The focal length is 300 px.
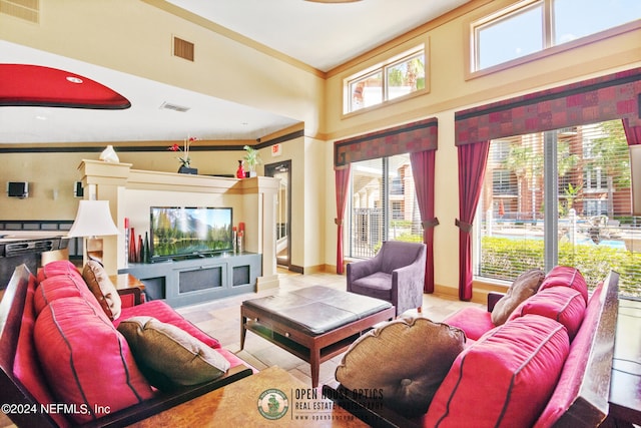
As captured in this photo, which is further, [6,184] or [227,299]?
[6,184]

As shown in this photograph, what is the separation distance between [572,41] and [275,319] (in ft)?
13.8

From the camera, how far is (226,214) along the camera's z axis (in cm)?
441

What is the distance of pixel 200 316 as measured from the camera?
3.47 meters

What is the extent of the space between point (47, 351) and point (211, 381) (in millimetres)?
491

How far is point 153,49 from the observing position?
3.93m

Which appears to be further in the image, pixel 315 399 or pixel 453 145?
pixel 453 145

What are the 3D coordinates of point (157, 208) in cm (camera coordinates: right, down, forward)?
(-202, -6, 377)

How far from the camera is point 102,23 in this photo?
3.55 m

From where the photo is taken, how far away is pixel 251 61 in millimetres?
4918

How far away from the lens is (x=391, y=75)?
17.1 feet

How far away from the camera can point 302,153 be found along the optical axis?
19.0 feet

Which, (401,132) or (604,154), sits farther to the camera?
(401,132)

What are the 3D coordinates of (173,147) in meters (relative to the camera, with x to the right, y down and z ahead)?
(-2.21, -1.00, 4.59)

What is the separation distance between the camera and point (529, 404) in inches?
28.1

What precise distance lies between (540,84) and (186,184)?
15.0 feet

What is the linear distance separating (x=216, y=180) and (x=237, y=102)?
1.31 m

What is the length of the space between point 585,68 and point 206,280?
16.5ft

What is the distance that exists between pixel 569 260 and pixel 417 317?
356 centimetres

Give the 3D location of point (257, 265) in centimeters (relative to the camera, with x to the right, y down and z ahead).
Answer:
(-92, 75, 448)

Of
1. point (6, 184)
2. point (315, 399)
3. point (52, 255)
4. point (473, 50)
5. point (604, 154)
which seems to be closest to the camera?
point (315, 399)

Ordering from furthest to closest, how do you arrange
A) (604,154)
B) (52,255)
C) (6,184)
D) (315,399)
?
(6,184), (52,255), (604,154), (315,399)

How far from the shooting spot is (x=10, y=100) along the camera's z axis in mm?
4695
